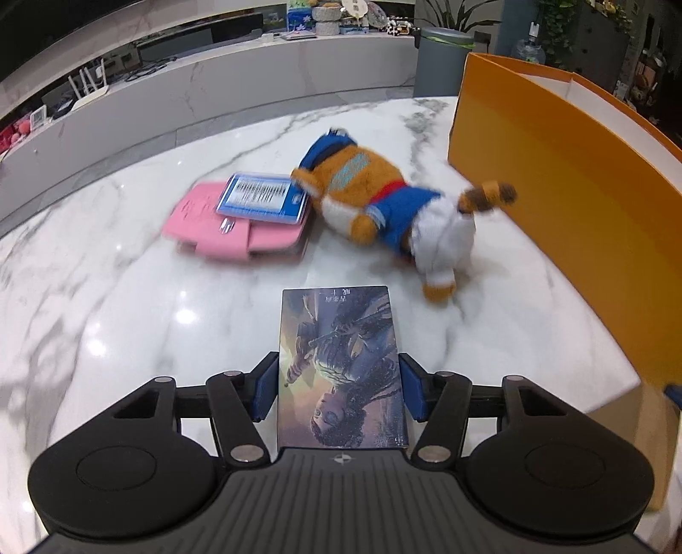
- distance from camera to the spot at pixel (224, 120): 121.2cm
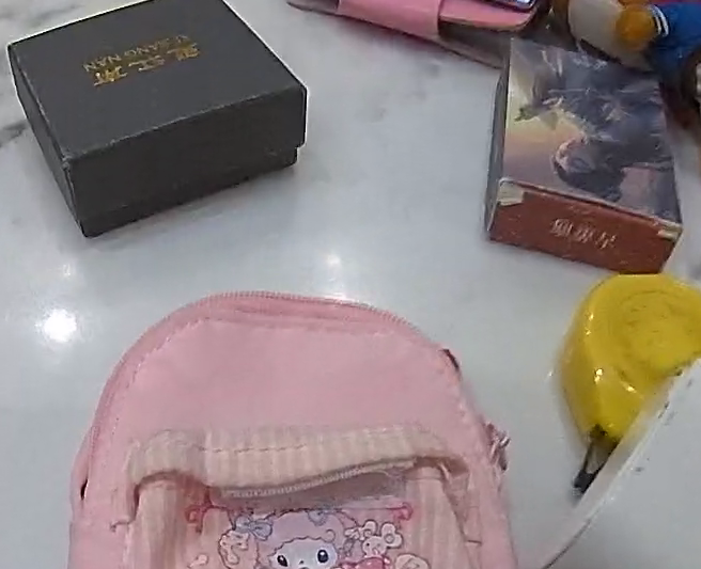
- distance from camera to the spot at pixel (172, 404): 13.6cm
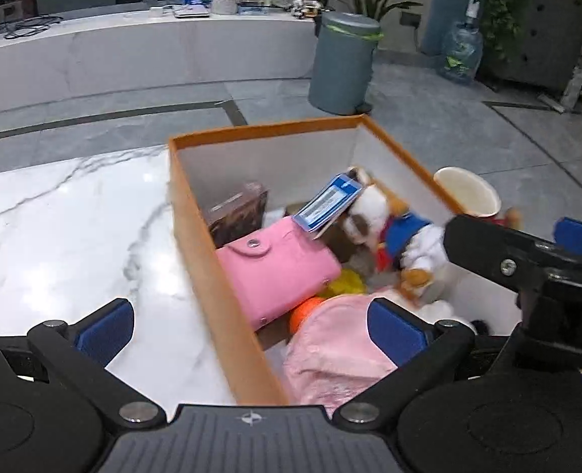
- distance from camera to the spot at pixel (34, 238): 33.7cm
